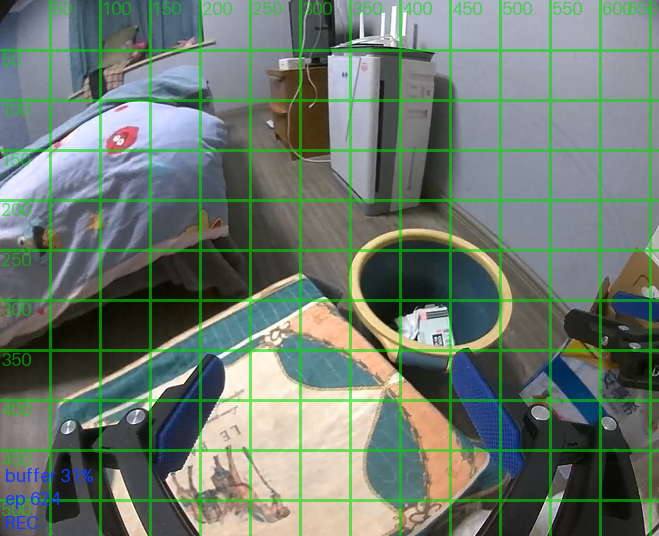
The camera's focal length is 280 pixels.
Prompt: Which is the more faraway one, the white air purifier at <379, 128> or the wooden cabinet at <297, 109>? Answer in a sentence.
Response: I think the wooden cabinet.

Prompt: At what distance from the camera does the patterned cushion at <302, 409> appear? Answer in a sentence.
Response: It's 12.1in away.

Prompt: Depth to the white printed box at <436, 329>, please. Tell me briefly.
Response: Around 20.1in.

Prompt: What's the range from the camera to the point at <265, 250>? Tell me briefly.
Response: Depth: 35.1in.

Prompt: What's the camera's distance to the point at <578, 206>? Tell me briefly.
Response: 18.6in or so.

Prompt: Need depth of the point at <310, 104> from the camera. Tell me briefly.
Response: Somewhere near 48.2in.

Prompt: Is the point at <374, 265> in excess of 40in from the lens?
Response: no

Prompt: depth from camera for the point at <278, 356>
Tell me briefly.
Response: 14.2in.

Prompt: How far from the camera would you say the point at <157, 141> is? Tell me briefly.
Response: Roughly 15.9in from the viewpoint.

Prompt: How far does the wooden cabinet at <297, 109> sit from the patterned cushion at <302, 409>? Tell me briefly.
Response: Close to 52.4in.

